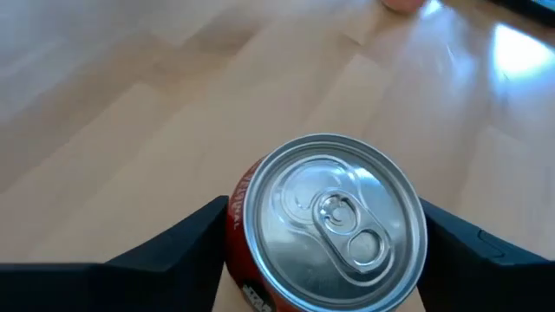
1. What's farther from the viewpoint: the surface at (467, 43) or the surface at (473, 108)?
surface at (467, 43)
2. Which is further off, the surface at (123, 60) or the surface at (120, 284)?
surface at (123, 60)
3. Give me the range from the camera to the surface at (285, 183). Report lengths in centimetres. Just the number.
8.5
